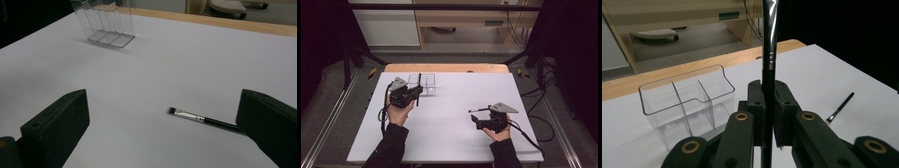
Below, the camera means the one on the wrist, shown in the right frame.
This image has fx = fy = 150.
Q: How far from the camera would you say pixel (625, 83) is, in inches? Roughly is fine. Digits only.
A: 15
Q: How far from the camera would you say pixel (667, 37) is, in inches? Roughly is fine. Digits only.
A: 68
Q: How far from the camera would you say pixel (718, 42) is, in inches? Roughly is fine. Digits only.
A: 71
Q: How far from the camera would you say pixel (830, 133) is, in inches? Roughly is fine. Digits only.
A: 2
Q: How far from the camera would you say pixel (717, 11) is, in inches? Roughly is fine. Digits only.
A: 54
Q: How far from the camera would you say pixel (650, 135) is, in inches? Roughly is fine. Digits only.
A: 11
